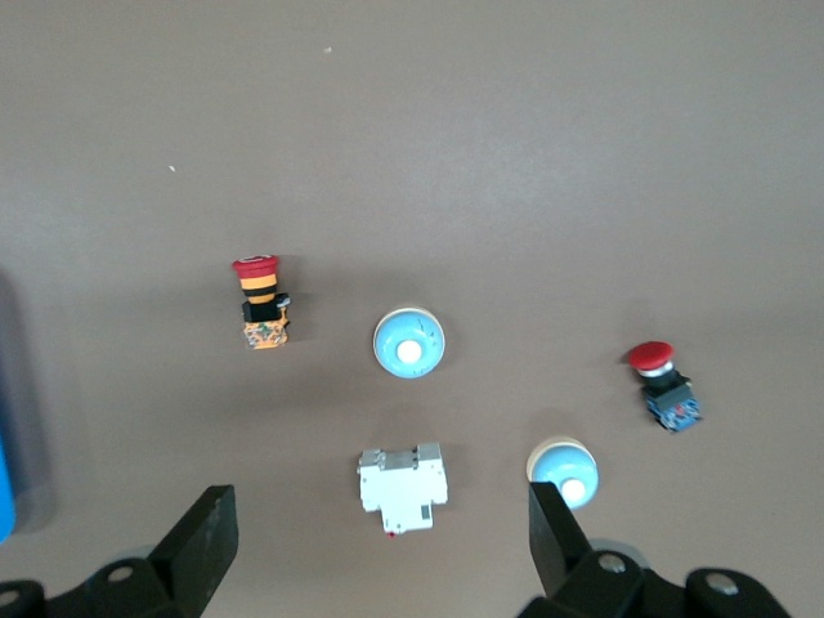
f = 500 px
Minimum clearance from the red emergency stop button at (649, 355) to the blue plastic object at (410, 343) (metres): 0.17
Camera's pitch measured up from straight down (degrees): 10
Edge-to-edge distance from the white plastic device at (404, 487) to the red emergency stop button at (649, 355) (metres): 0.19
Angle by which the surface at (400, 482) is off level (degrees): 2
